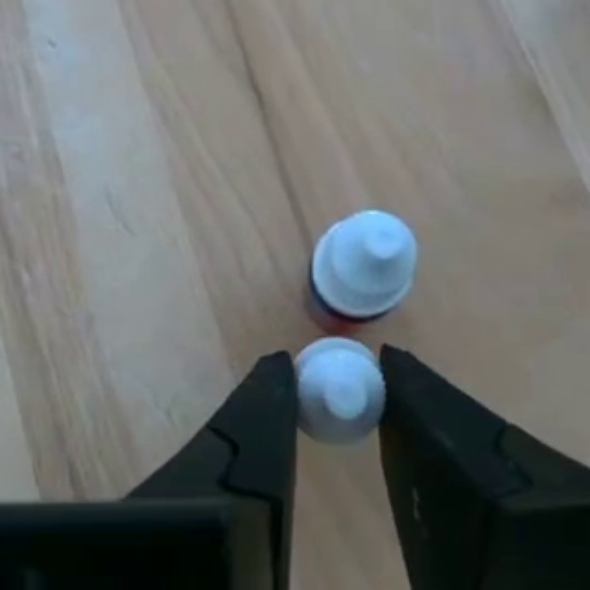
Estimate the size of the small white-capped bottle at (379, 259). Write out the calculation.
True size ≈ 2.0 cm
Edge pixels: (312, 291), (416, 242)
Apparent size = √((416 - 312)² + (291 - 242)²) = 115 px
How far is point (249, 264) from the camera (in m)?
0.139
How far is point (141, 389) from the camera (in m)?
0.133
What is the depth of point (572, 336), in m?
0.136
